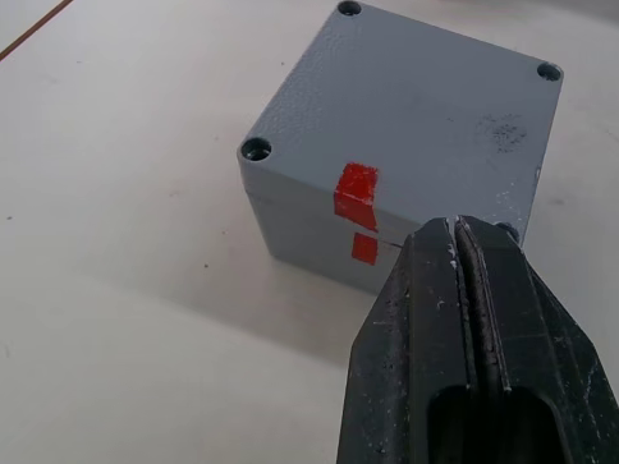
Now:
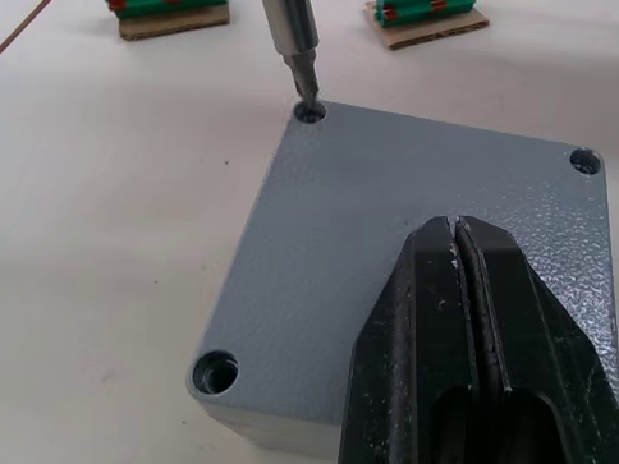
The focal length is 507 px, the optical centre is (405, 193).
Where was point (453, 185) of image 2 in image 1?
[444, 70]
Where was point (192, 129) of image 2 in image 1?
[260, 35]
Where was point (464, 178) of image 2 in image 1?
[454, 66]
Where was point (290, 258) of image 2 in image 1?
[318, 96]
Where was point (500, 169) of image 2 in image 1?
[483, 65]
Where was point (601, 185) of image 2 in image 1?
[556, 89]
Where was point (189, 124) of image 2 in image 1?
[259, 31]
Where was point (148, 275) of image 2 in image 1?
[213, 131]
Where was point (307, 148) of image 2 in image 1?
[343, 31]
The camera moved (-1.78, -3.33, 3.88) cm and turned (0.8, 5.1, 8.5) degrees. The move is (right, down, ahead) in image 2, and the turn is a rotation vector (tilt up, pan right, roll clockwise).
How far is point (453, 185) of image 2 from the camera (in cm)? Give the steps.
Match in image 1: (444, 70)
Lens distortion: small
Corrected for the turn = (444, 70) rotated by (-0.8, -5.1, -8.5) degrees = (381, 77)
Shift in y = 77 - 185 = -108 px
Pixels from centre = 77 - 193 = -116 px
Depth = (focal length * move down - pixels from centre * move ahead) / shift = (507 * (-3.33) - (-116) * 3.88) / (-108) = (-1688.31 - (-450.08)) / (-108) = -1238.23 / (-108) = 11.5 cm
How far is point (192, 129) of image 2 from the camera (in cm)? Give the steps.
Match in image 1: (260, 35)
Lens distortion: small
Corrected for the turn = (260, 35) rotated by (-0.8, -5.1, -8.5) degrees = (188, 65)
Shift in y = 65 - 129 = -64 px
Pixels from centre = 65 - 193 = -128 px
Depth = (focal length * move down - pixels from centre * move ahead) / shift = (507 * (-3.33) - (-128) * 3.88) / (-64) = (-1688.31 - (-496.64)) / (-64) = -1191.67 / (-64) = 18.6 cm
